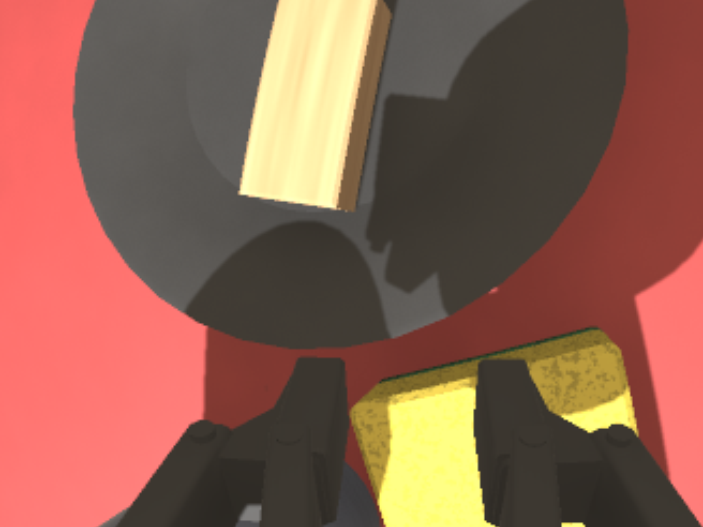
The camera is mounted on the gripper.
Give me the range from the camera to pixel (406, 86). It's about 16.4 cm away.
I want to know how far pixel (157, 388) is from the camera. Somewhere near 19.9 cm.
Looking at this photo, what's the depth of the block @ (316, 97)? The depth is 15.1 cm.
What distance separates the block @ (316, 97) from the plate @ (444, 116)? Somewhere around 3.9 cm.
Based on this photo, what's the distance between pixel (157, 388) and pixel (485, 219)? I get 13.5 cm.
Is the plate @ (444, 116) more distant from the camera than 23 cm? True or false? False
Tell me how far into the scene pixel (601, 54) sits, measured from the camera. About 13.2 cm from the camera.
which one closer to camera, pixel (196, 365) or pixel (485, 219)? Pretty sure it's pixel (485, 219).
